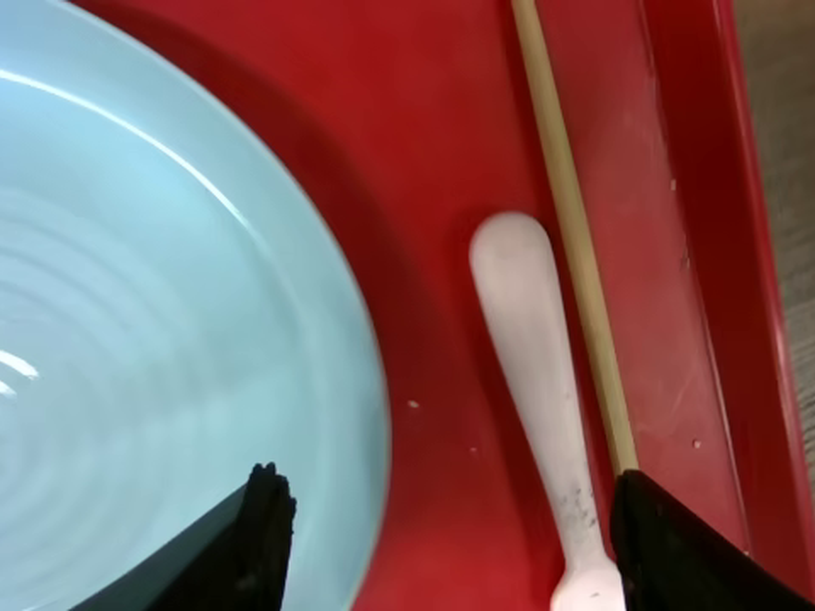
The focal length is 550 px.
which direction does the blue plate near (x=143, y=357) need to be dragged to reach the red tray near (x=374, y=85), right or left? Return JSON.
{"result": "right"}
Hey, if I want the gripper to keep clear of the red tray near (x=374, y=85), should it head down or up in the picture? Return JSON.
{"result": "down"}
Would the gripper fingertips undershoot the blue plate near (x=143, y=357) given a forward move of 2 centimetres? Return JSON.
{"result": true}
Where is the blue plate near (x=143, y=357) vertically in the frame compared to the red tray near (x=374, y=85), up or down? Return JSON.
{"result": "down"}
